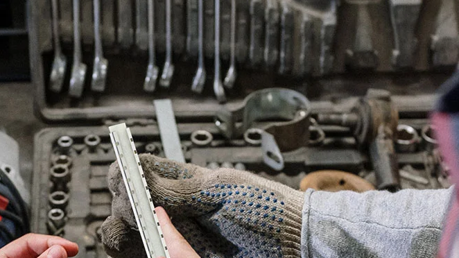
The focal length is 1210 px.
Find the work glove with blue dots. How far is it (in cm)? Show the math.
Pixel: (214, 229)
Opposite edges: (104, 221), (298, 242)
Size in pixels = sqrt((298 - 104)^2 + (242 - 221)^2) = 195 px
Real size ≈ 16.4 cm
Distance = focal length * real size / size in pixels = 1210 * 16.4 / 195 = 101.8 cm
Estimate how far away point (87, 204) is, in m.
1.313
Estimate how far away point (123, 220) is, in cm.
102.5
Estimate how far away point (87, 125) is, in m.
1.496
